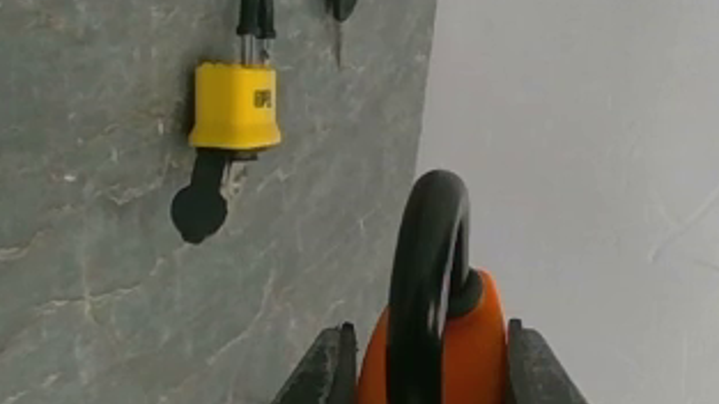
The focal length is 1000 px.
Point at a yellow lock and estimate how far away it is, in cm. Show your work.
Pixel: (233, 86)
Endpoints: (234, 152), (240, 65)
Size in pixels = √((240 − 234)² + (152 − 65)²) = 87 px
Physical size ≈ 3.7 cm
Distance from the camera = focal length × physical size / size in pixels = 1000 × 3.7 / 87 = 42.5 cm
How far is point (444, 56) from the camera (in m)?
0.79
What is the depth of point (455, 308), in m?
0.14
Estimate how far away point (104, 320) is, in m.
0.39
